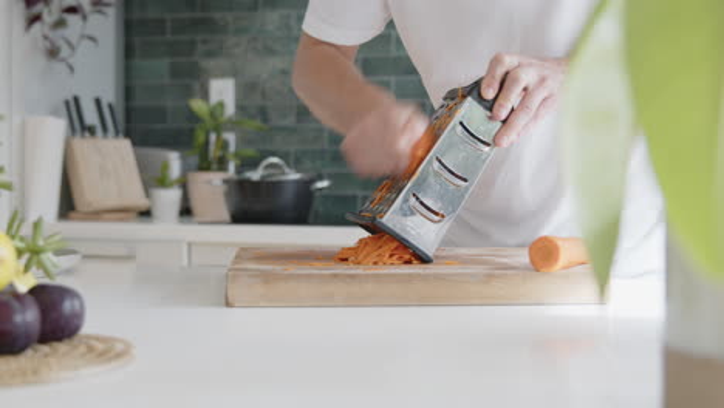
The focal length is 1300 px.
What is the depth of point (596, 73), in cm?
138.7
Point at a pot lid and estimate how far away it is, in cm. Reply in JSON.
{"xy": [273, 170], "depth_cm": 343.2}
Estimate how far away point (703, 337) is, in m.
1.473
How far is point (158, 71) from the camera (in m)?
3.816
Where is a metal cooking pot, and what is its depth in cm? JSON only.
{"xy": [273, 193], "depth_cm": 329.0}
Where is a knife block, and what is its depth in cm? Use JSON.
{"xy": [104, 175], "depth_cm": 345.1}
